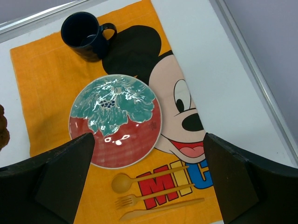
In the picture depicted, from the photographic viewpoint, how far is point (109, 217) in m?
0.40

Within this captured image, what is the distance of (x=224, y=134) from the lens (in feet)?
1.36

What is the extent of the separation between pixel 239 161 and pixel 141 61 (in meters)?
0.41

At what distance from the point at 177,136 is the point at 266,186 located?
0.35 m

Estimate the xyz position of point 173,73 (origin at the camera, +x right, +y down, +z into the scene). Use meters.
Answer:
(0.065, -0.094, 0.451)

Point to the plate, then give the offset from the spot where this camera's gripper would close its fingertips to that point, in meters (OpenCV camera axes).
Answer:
[116,140], offset (-0.071, 0.047, 0.275)

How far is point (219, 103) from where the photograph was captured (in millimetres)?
428

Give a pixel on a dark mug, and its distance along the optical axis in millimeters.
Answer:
[86,35], 477 millimeters

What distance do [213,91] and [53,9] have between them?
0.51 m

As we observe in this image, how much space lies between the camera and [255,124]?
1.350ft

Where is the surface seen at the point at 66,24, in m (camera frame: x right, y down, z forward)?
(-0.185, -0.196, 0.412)

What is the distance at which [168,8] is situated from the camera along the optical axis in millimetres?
487

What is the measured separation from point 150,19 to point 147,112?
25.5 centimetres

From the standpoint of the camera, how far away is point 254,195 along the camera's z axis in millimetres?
76

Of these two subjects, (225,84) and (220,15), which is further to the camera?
(220,15)

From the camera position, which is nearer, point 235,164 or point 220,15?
point 235,164

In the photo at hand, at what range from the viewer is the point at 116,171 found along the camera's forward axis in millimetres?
418

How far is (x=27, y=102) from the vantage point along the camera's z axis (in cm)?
47.6

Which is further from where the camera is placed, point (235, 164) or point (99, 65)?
point (99, 65)
